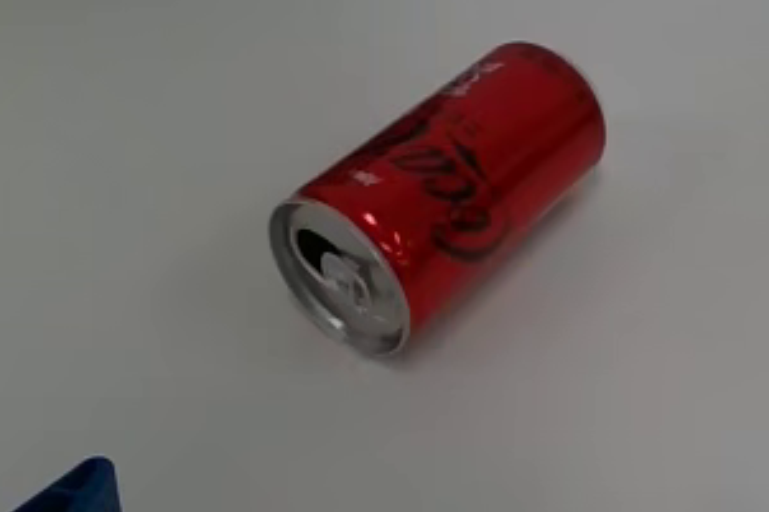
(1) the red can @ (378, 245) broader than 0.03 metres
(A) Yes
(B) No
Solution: A
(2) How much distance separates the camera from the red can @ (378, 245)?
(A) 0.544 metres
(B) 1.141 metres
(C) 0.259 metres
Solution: C
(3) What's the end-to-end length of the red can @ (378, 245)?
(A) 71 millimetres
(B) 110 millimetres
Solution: B
